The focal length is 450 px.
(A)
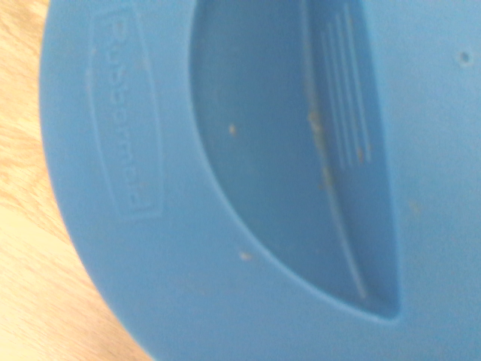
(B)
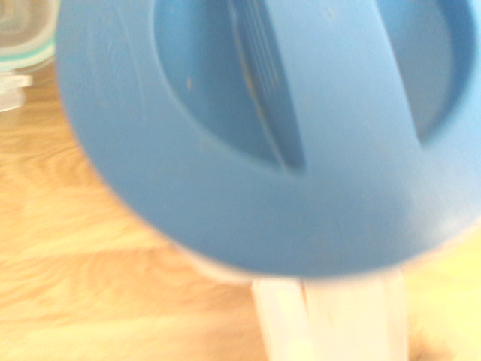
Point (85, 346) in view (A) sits 30.6 cm from the camera.
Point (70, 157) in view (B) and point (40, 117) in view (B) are 4.1 cm apart.
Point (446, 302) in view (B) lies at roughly 35.3 cm from the camera.
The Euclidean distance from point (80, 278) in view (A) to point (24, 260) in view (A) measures 4.0 cm.
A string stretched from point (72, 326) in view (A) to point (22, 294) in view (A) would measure 4.0 cm.
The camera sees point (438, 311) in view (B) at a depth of 35.0 cm.
